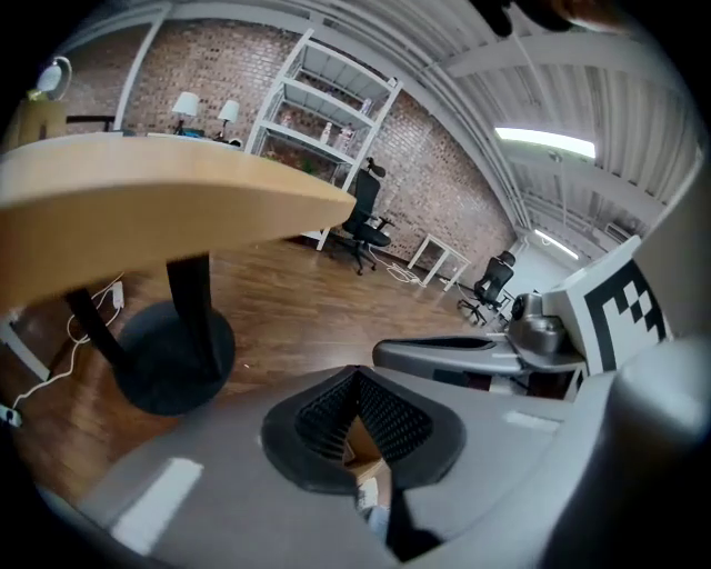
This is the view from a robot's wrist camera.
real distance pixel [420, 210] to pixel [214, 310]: 2.9 m
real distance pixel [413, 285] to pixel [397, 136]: 2.1 m
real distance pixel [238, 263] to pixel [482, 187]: 4.1 m
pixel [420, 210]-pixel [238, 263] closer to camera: pixel [238, 263]
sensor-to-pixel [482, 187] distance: 2.6 m
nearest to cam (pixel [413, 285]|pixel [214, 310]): pixel [214, 310]
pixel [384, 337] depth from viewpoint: 1.2 m
